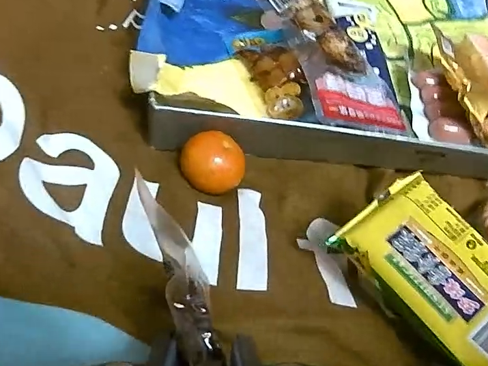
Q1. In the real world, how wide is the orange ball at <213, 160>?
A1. Around 3.3 cm.

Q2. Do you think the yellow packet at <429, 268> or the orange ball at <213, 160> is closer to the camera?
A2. The yellow packet.

